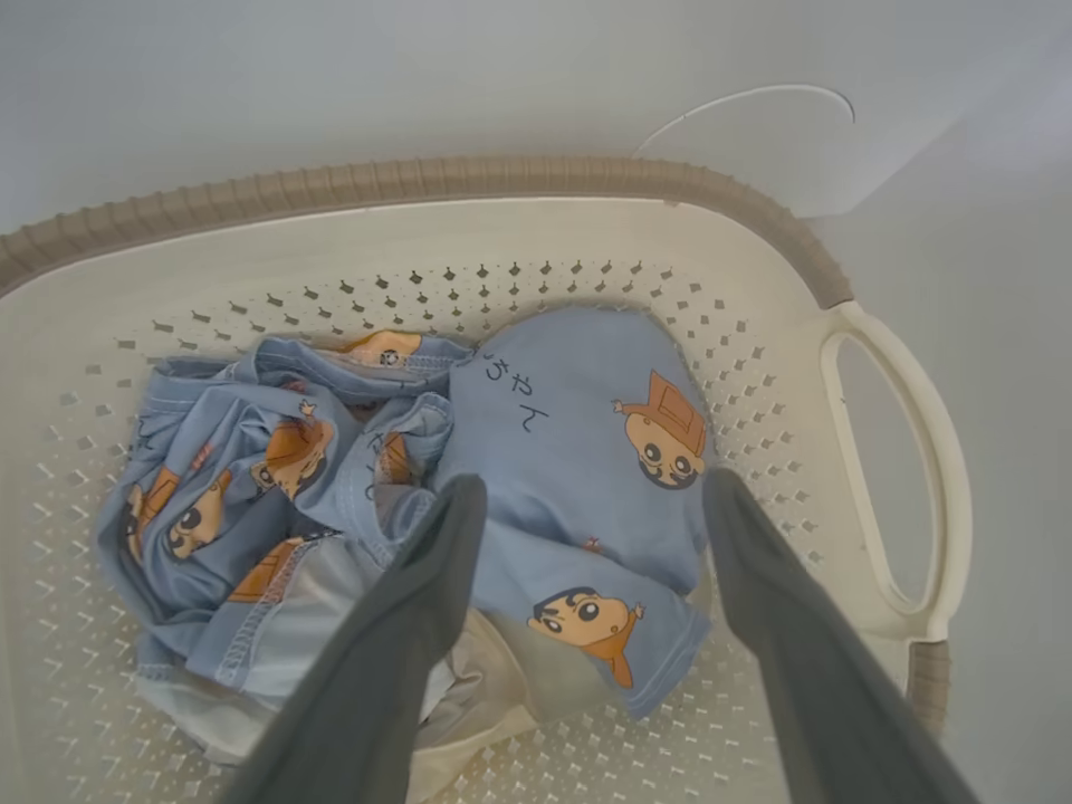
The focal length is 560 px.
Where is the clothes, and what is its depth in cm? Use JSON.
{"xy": [576, 447], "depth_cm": 20.7}
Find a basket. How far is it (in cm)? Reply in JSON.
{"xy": [342, 184], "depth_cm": 16.7}
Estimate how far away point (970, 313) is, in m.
0.355
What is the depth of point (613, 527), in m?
0.212
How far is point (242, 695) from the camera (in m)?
0.186
